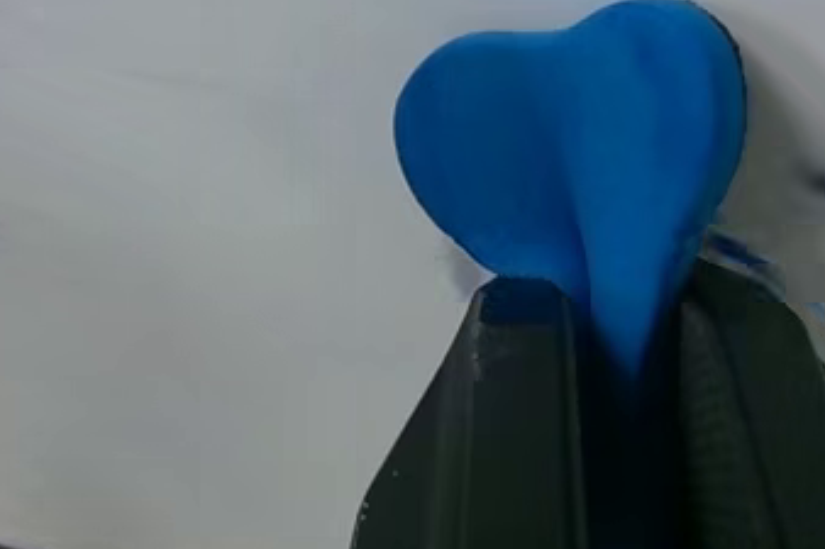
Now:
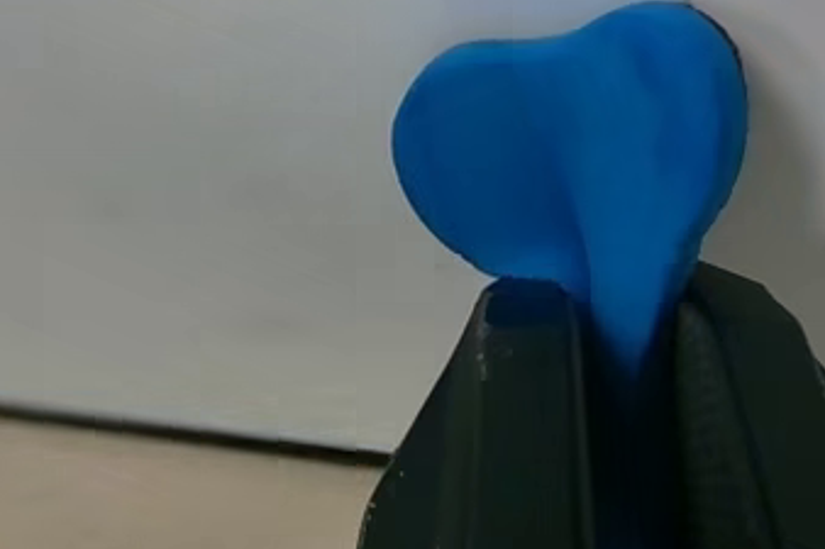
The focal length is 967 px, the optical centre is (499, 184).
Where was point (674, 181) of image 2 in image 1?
moved
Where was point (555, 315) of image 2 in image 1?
on the gripper
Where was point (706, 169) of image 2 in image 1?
moved
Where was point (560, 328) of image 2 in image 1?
on the gripper
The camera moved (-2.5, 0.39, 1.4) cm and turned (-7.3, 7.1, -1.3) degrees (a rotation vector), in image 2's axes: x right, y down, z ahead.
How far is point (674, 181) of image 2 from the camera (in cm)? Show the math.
In image 1: it moved, so can't triangulate
Depth ≈ 8.4 cm
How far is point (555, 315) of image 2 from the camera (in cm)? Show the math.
In image 1: it moves with the camera, so can't triangulate
Depth ≈ 8.2 cm
